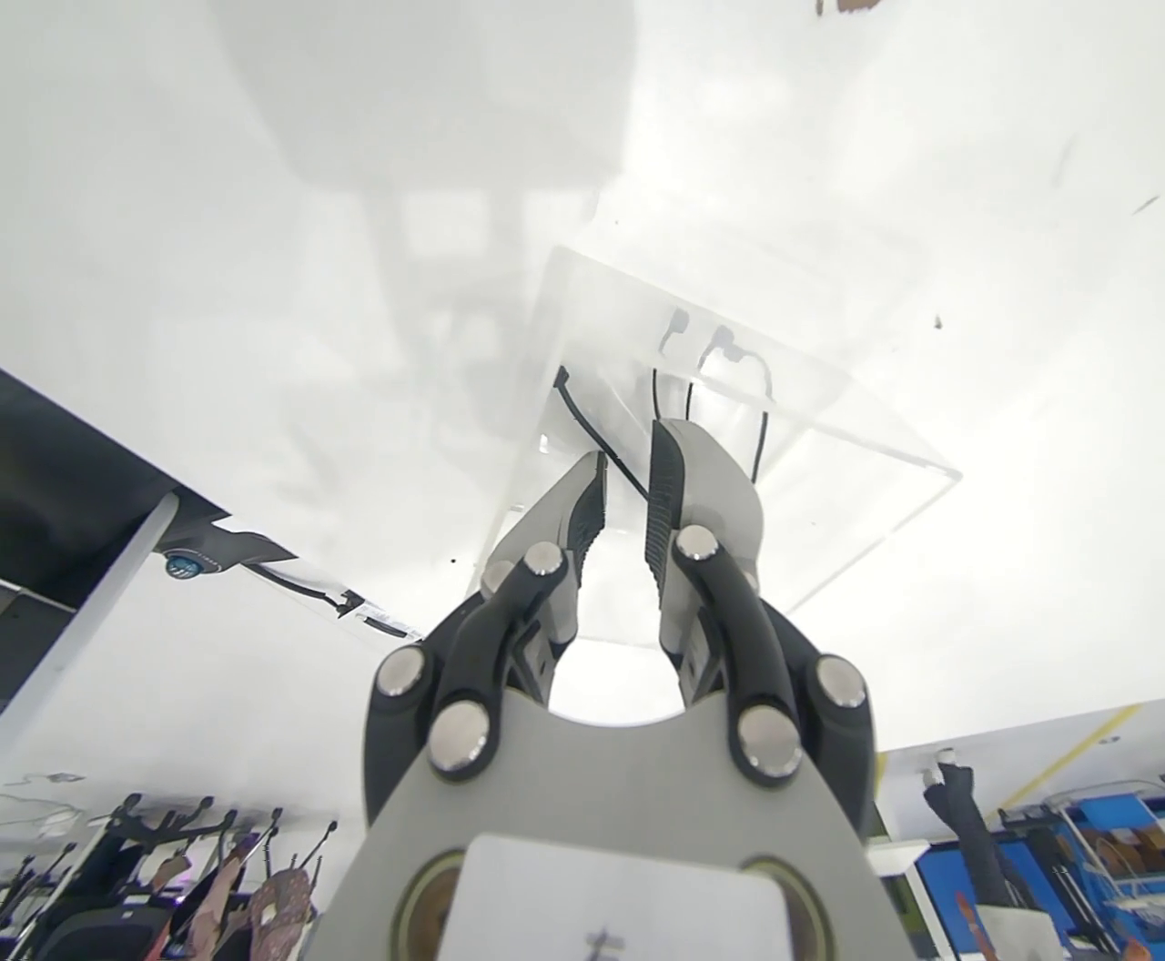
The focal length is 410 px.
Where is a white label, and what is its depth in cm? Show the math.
Pixel: (528, 899)
Edge pixels: (454, 897), (783, 897)
Apparent size = 783 − 454 = 329 px
Physical size ≈ 3.5 cm
Depth = focal length × physical size ÷ apparent size = 410 × 3.5 ÷ 329 = 4.4 cm
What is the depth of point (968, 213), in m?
0.10
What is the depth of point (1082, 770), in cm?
298.6
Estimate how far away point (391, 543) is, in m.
0.16
